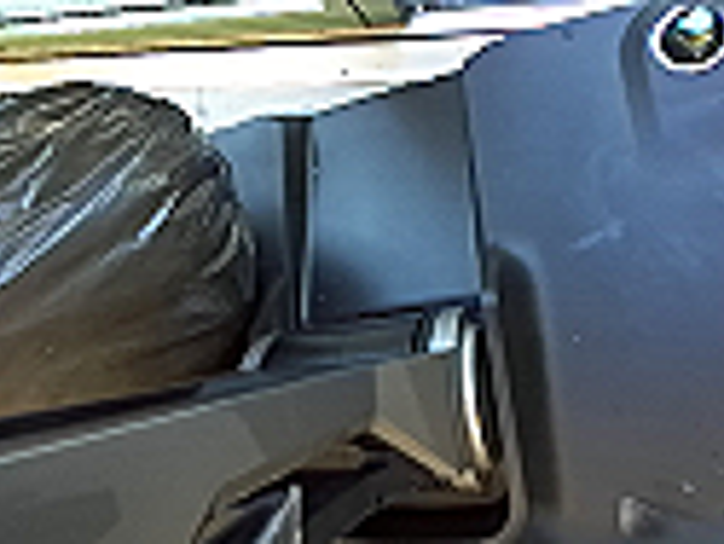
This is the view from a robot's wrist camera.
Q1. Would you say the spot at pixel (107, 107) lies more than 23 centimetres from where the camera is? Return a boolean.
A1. true

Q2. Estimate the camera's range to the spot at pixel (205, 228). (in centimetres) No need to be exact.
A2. 37 centimetres

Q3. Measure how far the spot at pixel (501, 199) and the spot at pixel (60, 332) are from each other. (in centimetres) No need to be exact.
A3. 33 centimetres

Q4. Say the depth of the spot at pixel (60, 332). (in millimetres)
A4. 308 millimetres

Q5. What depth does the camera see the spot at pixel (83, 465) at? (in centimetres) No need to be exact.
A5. 15 centimetres

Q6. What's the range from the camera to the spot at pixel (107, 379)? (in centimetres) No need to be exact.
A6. 33 centimetres

